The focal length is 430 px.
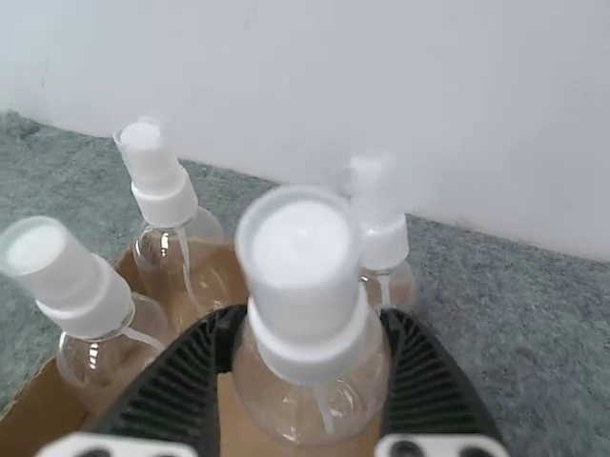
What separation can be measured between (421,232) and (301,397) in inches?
9.74

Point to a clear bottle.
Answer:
(305, 314)

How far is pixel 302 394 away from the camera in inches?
4.18

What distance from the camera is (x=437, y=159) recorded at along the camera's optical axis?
31.2 cm

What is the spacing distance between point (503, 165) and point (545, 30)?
0.089 m

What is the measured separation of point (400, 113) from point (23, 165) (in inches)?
12.66

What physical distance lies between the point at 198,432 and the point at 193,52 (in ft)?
0.980

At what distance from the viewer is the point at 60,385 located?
7.91 inches

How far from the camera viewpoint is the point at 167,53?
0.326m

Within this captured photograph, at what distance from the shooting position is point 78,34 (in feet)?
1.105

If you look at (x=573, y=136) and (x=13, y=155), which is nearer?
(x=573, y=136)

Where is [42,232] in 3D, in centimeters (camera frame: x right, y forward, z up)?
(-7.4, 11.8, -0.1)

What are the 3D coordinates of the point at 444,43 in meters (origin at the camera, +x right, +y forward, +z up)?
(0.079, 0.260, 0.112)

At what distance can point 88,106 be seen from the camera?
1.267ft

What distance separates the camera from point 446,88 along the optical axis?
0.277 meters

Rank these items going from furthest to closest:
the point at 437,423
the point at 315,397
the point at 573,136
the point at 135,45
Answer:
the point at 135,45
the point at 573,136
the point at 315,397
the point at 437,423

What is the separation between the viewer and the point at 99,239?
0.316 m

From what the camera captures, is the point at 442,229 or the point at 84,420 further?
the point at 442,229
